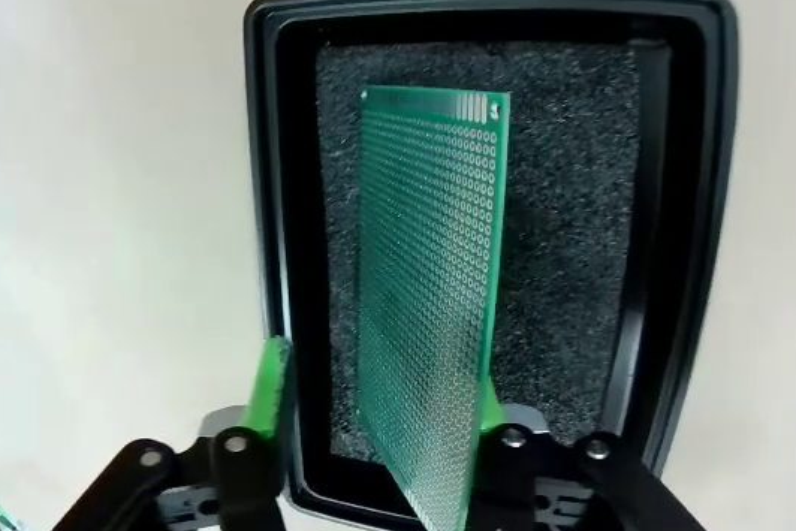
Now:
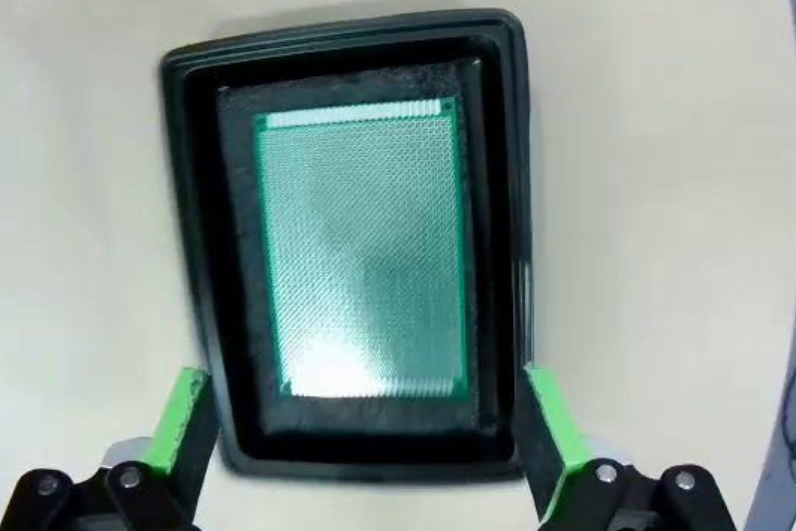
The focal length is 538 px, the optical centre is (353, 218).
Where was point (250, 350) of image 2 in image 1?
[328, 368]
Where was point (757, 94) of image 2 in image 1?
out of view
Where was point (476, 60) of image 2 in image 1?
[664, 46]
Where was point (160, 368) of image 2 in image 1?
[223, 363]
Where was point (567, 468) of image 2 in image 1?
on the gripper
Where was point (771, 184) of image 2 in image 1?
out of view
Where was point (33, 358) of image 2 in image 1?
[86, 326]
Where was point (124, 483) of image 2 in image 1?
on the gripper
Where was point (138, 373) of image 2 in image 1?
[198, 363]
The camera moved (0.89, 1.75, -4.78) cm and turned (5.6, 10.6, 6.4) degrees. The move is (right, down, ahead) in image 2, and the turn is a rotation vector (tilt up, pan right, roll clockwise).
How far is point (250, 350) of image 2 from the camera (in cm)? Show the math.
In image 1: (328, 368)
Lens distortion: small
Corrected for the turn = (328, 368) rotated by (-5.6, -10.6, -6.4) degrees = (245, 439)
Shift in y = 439 - 350 = 89 px
Pixels from centre = 439 - 218 = 221 px
Depth = (focal length · move down - pixels from centre · move ahead) / shift = (538 · 1.75 - 221 · (-4.78)) / 89 = (941.5 - (-1056.38)) / 89 = 1997.88 / 89 = 22.4 cm
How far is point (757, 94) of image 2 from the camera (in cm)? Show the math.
In image 1: out of view, so can't triangulate
Depth ≈ 18.6 cm
